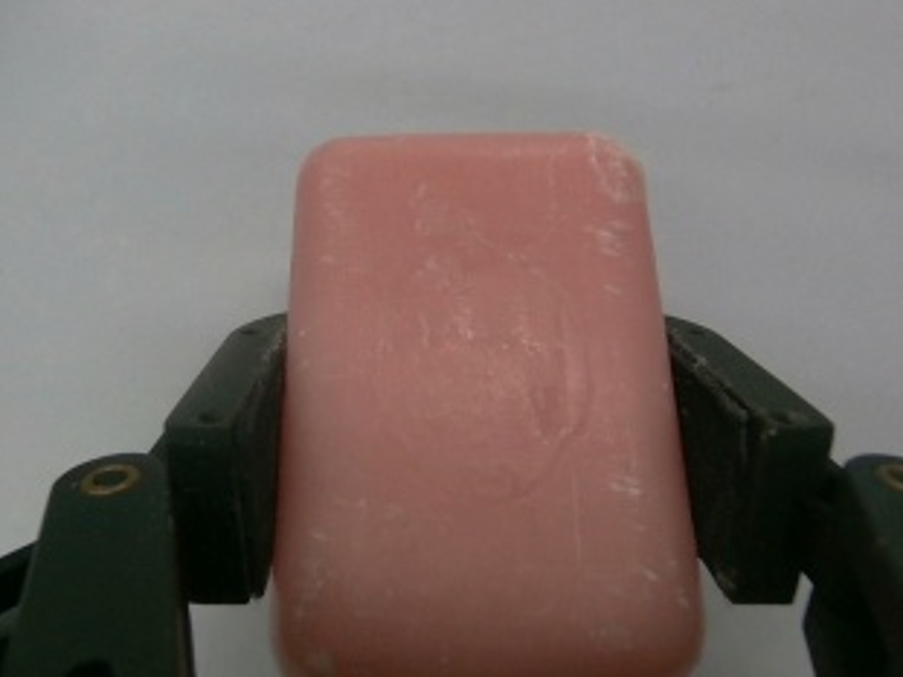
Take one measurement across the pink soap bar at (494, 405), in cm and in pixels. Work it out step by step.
Actual span ~ 4.8 cm
Endpoints: (285, 405), (672, 405)
Apparent span = 672 - 285 = 387 px
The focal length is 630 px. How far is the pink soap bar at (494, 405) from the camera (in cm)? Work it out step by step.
Depth = focal length * actual span / apparent span = 630 * 4.8 / 387 = 7.8 cm
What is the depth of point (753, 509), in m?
0.068
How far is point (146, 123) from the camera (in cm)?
14.8
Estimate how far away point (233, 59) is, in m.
0.154
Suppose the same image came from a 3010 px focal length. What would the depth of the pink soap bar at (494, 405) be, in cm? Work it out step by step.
Depth = focal length * actual span / apparent span = 3010 * 4.8 / 387 = 37.3 cm
